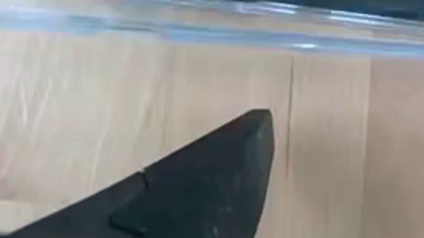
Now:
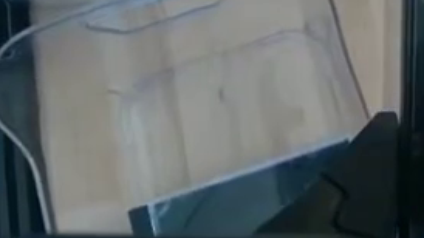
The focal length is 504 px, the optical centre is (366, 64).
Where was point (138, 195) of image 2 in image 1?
out of view
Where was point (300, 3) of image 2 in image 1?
out of view
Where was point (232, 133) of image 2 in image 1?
out of view
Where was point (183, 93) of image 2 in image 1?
out of view
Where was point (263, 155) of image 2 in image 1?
out of view
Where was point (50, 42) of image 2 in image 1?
out of view
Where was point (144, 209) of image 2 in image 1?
out of view
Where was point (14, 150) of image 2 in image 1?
out of view
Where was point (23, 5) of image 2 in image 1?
out of view
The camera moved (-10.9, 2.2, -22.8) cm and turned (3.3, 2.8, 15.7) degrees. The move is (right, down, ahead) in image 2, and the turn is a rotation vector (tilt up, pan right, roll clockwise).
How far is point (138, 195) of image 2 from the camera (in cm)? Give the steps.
Same point in image 1: out of view, so can't triangulate
Estimated depth ≈ 32.4 cm
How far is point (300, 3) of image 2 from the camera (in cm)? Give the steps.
Same point in image 1: out of view, so can't triangulate
Estimated depth ≈ 35.0 cm
